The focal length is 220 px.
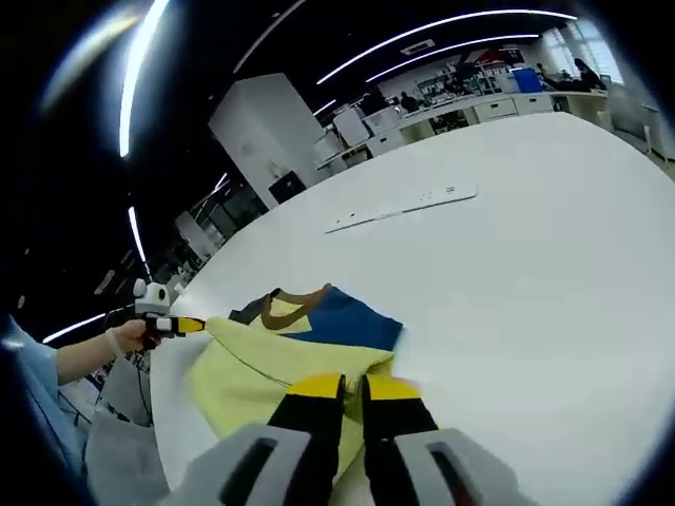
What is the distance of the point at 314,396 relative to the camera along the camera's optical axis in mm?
82

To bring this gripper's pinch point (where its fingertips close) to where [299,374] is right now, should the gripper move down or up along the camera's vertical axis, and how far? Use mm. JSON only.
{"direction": "down", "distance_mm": 32}

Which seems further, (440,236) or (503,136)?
(503,136)

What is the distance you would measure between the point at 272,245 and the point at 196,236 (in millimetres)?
5558

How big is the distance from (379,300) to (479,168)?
309 millimetres

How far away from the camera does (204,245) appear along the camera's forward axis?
15.919 ft

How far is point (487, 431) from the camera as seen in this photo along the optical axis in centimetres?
8.4

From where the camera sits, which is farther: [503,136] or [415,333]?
[503,136]

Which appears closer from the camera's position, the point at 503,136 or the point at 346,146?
the point at 503,136

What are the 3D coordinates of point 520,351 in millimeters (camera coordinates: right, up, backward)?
(114, -55, -108)

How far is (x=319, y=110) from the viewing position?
415.3cm

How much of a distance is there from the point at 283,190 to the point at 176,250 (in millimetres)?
3953

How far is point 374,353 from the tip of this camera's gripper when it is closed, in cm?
2.0

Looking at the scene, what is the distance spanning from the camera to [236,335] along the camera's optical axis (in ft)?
0.880

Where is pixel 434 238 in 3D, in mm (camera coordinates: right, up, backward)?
(101, 36, -250)

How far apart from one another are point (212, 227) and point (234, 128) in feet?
11.184

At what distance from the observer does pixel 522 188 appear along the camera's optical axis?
219 mm

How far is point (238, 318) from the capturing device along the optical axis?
35.8cm

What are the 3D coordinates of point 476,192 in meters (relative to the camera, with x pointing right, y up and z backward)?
(0.184, 0.111, -0.271)

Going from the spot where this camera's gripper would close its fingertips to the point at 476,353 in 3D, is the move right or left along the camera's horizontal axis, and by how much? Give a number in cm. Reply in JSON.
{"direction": "right", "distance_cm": 7.7}

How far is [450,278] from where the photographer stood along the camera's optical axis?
0.193 metres

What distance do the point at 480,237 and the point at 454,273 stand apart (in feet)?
0.187

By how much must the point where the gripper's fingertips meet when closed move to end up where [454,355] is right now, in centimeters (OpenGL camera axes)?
(6.4, -0.7, -1.1)

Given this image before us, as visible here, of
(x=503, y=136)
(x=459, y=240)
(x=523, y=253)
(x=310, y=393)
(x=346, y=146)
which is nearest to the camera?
(x=310, y=393)

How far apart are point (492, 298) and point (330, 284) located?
0.598 feet

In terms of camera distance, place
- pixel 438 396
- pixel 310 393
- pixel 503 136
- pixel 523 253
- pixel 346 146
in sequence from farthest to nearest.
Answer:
1. pixel 346 146
2. pixel 503 136
3. pixel 523 253
4. pixel 438 396
5. pixel 310 393

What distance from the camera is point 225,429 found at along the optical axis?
0.544 ft
